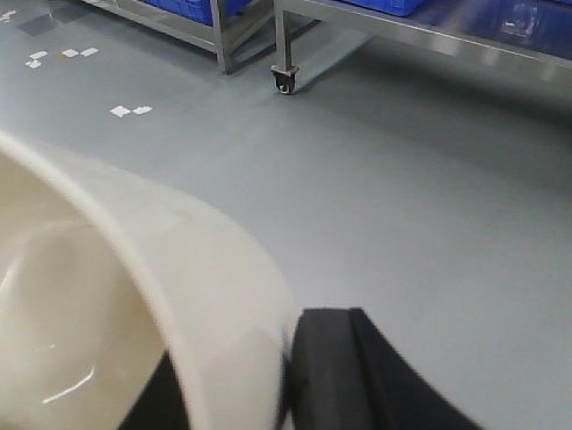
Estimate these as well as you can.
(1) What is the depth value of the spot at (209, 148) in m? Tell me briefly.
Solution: The spot at (209, 148) sits 1.81 meters from the camera.
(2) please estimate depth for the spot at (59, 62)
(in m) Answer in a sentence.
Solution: In this image, the depth of the spot at (59, 62) is roughly 2.27 meters.
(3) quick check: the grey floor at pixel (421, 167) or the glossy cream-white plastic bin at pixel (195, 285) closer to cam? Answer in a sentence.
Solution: For the grey floor at pixel (421, 167) versus the glossy cream-white plastic bin at pixel (195, 285), closer to the camera is the glossy cream-white plastic bin.
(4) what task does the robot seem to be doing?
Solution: Unclear, maybe handling a cream-white container
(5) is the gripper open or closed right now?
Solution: Can't tell for sure, since only a blurry black part shows at the bottom edge.
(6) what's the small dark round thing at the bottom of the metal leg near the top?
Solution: It's a caster wheel on the metal rack or table.
